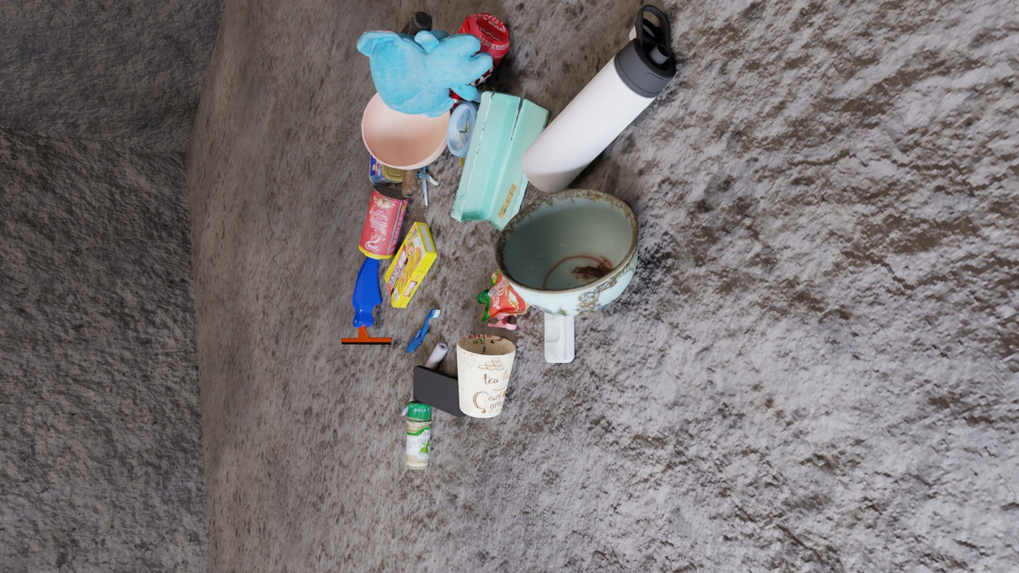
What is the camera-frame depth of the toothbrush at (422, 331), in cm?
125.0
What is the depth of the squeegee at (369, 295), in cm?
141.4
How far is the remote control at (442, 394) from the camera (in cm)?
116.3
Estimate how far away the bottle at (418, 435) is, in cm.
121.0
